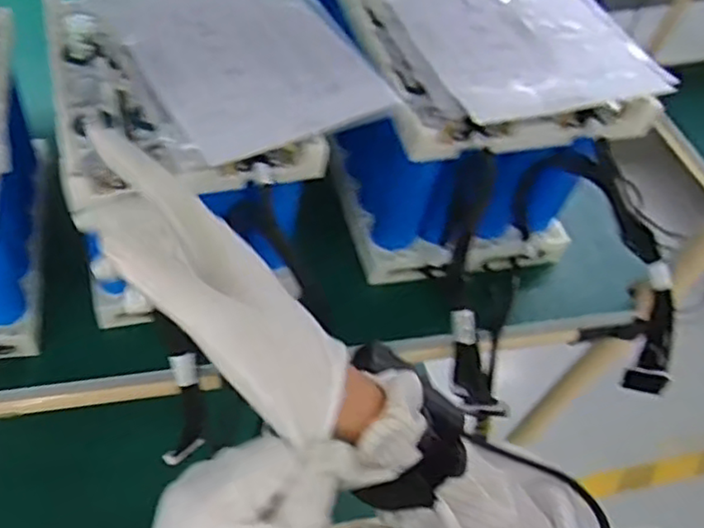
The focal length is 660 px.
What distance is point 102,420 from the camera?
0.765 metres

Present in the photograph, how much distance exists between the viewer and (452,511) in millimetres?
327

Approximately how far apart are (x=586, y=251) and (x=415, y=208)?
0.164 metres

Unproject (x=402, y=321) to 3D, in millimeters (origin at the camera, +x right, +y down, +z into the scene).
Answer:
(41, 58, 635)

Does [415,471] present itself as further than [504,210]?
No

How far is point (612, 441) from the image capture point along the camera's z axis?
1.520 meters

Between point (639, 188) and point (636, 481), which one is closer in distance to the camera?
point (636, 481)

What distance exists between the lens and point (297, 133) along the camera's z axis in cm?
46.4

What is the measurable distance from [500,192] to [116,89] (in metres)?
0.303

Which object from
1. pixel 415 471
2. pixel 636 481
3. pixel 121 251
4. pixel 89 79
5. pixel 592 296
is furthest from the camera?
pixel 636 481

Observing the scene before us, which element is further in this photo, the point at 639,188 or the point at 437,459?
the point at 639,188

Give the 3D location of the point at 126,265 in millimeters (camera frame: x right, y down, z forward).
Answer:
(-92, 1, 257)

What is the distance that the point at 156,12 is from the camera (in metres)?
0.525

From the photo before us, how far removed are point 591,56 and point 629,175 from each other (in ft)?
3.987

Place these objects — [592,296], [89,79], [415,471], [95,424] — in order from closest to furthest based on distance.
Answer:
[415,471]
[89,79]
[592,296]
[95,424]

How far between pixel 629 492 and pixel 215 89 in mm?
1064

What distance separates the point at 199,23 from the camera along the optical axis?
1.704ft

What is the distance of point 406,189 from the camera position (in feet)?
1.887

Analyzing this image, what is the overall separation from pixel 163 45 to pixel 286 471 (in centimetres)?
35.0

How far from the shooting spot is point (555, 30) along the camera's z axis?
0.569 meters

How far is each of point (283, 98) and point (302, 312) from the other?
22.2cm

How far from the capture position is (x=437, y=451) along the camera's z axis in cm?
32.7

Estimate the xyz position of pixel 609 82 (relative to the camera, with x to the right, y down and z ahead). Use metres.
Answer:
(0.170, -0.120, 0.537)
